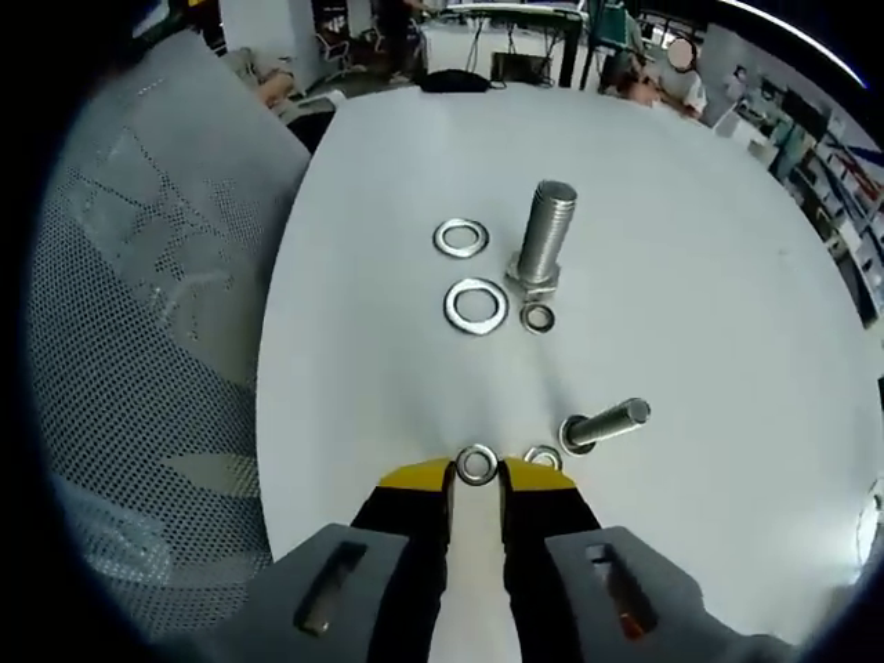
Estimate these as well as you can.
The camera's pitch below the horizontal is 63 deg.
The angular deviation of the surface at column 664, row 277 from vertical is 90 deg.
